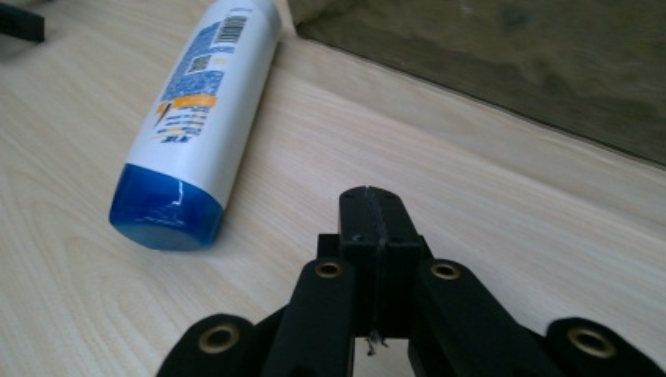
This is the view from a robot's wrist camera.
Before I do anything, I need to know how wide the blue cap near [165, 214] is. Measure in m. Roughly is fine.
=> 0.05 metres
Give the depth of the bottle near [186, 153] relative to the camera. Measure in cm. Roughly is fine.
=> 15 centimetres
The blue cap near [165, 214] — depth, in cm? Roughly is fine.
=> 14 centimetres
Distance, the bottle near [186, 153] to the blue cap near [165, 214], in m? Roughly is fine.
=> 0.03 metres
